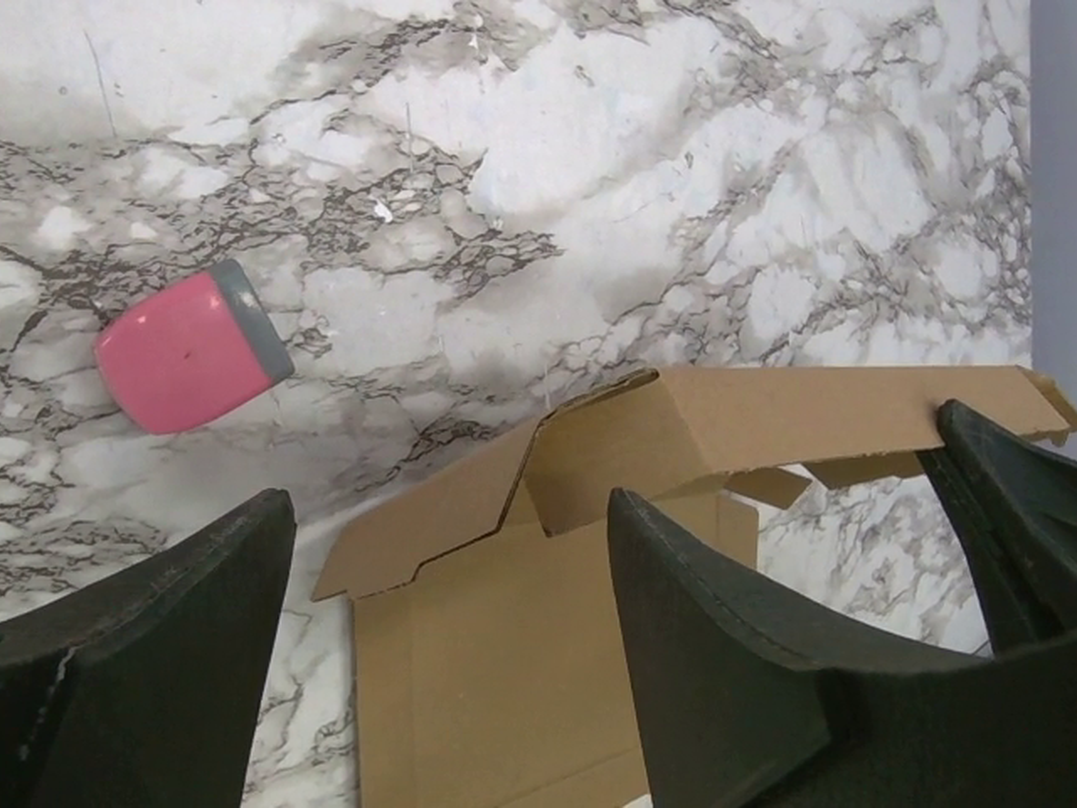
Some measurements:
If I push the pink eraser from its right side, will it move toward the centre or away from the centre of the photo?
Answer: Away from the centre.
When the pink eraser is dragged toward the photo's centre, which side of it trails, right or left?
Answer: Left.
